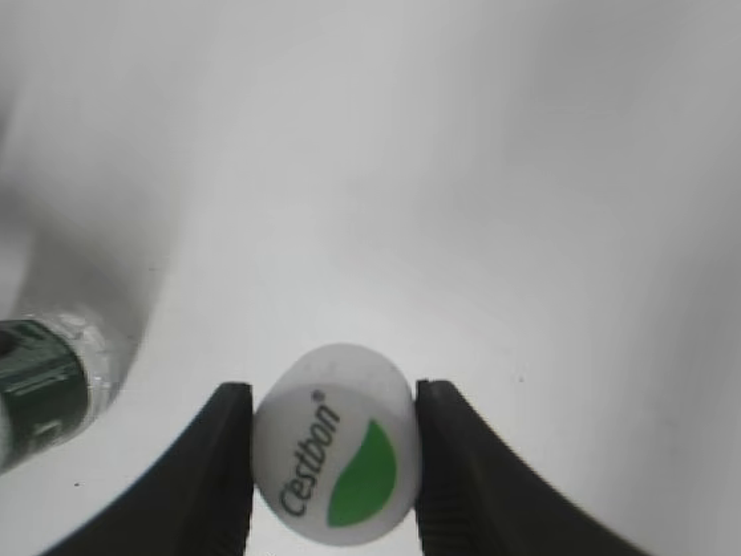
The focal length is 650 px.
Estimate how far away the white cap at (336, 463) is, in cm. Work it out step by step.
Actual size ≈ 3.5 cm
Edges: (336, 345), (336, 544)
Apparent size = 544 - 345 = 199 px
Distance = focal length · actual size / apparent size = 650 · 3.5 / 199 = 11.4 cm
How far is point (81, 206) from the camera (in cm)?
29.5
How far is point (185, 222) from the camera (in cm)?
28.6
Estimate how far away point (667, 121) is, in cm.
24.7
